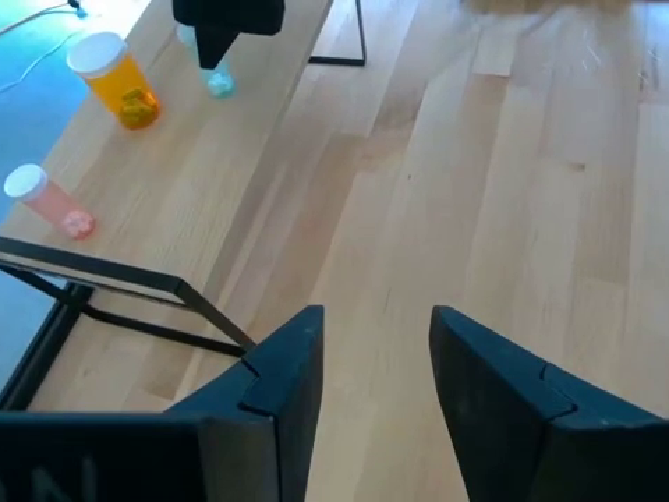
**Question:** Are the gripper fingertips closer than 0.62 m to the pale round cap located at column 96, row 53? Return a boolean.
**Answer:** True

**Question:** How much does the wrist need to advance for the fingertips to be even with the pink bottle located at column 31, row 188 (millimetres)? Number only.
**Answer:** 190

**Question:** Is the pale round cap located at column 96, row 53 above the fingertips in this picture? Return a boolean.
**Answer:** True

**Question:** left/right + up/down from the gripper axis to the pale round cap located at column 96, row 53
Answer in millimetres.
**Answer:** 190 left, 83 up

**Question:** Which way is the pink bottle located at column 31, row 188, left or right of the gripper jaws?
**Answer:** left

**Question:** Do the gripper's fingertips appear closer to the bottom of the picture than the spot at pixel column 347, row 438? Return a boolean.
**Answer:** False

